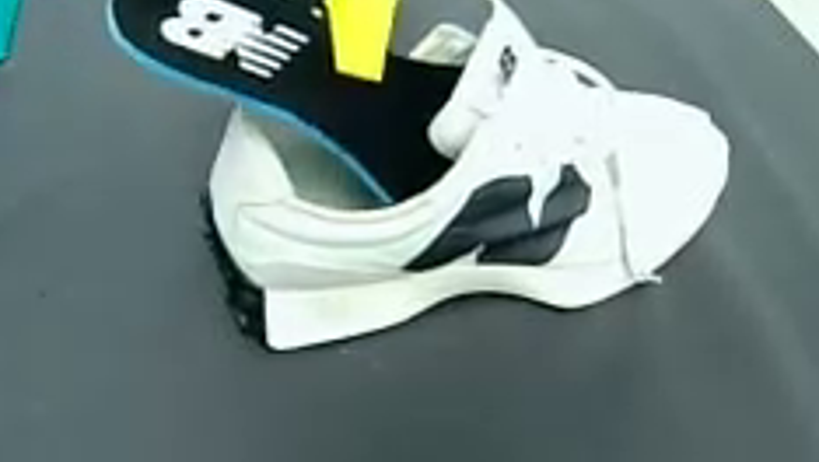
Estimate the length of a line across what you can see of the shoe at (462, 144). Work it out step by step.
Actual span ~ 13.3 cm
Opposite edges: (446, 25), (484, 292)
Span in the image = sqrt((484 - 446)**2 + (292 - 25)**2) = 270 px
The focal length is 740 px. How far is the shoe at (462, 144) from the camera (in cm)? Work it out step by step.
Depth = focal length * actual span / span in the image = 740 * 13.3 / 270 = 36.5 cm
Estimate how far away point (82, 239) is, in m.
0.41
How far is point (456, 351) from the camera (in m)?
0.37
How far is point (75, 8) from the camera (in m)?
0.55
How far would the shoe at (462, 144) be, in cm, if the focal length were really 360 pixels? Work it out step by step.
Depth = focal length * actual span / span in the image = 360 * 13.3 / 270 = 17.7 cm
